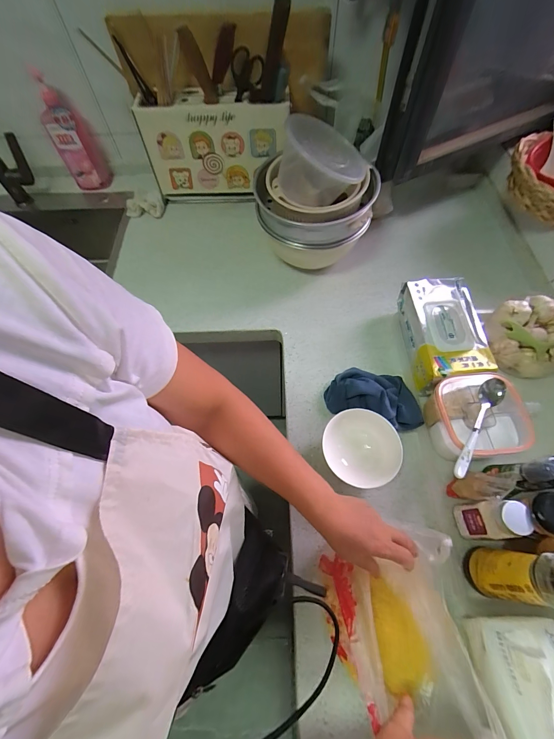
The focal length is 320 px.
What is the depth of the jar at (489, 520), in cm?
46.9
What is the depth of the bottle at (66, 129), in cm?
84.6
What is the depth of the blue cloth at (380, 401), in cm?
59.0
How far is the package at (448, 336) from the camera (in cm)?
63.1
